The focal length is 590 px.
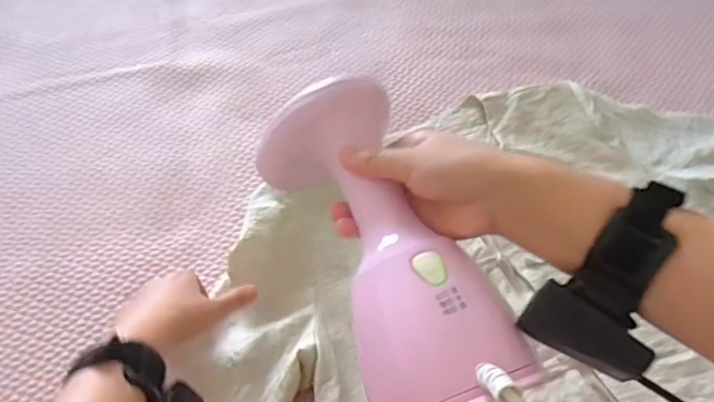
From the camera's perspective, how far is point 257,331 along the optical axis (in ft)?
1.727

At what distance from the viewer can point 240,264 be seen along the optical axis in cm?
55.3

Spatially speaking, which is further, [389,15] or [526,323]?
[389,15]

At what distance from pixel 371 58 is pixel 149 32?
30.2cm

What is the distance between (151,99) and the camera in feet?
2.481

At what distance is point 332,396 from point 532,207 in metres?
0.243

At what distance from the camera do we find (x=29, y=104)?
0.769 metres

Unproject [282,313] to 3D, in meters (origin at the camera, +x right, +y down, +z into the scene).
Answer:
(-0.069, 0.106, 0.554)

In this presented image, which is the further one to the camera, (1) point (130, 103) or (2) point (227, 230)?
(1) point (130, 103)

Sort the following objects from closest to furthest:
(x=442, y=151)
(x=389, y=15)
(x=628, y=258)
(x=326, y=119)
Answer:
(x=628, y=258)
(x=442, y=151)
(x=326, y=119)
(x=389, y=15)

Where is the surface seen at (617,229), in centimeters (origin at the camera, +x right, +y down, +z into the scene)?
(13.4, 1.5, 29.7)

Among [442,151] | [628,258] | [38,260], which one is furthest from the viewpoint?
[38,260]

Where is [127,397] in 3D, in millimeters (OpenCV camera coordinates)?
(-130, 112, 338)

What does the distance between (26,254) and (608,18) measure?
0.764 meters

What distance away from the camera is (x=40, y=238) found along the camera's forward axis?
2.067 feet

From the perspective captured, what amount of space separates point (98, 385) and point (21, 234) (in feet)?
1.213

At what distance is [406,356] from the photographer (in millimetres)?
318

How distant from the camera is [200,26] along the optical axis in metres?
0.847

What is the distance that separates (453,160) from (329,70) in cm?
46.7

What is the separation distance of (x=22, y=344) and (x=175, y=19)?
489 millimetres

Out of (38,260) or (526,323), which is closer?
(526,323)

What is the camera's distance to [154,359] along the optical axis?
375mm

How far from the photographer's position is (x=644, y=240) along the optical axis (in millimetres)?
287
